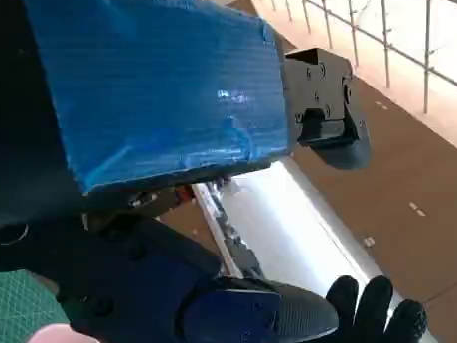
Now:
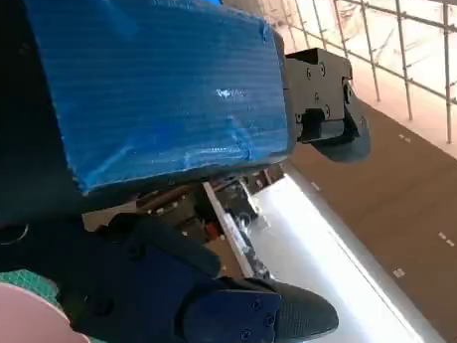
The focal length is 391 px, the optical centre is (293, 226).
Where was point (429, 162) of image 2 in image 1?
[404, 131]
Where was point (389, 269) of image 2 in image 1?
[360, 237]
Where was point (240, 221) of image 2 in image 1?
[212, 184]
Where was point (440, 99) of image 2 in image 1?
[419, 67]
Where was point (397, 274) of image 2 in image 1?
[368, 243]
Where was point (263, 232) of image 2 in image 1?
[236, 196]
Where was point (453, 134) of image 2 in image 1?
[429, 104]
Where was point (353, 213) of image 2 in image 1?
[326, 180]
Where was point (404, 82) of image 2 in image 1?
[384, 47]
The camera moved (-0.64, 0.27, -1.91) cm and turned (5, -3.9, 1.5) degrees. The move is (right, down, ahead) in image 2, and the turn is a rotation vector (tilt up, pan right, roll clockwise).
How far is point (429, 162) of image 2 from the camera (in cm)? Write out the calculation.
Same point in image 1: (404, 131)
Lens distortion: small
Corrected for the turn = (404, 131) rotated by (-5, 3.9, -1.5) degrees = (429, 162)
Parallax in x = 429 - 429 = 0 px, too small to triangulate
Depth: about 264.5 cm
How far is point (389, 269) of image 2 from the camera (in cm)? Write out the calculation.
Same point in image 1: (360, 237)
Lens distortion: small
Corrected for the turn = (360, 237) rotated by (-5, 3.9, -1.5) degrees = (389, 270)
Parallax in y = 270 - 269 = 1 px, too small to triangulate
Depth: about 216.8 cm
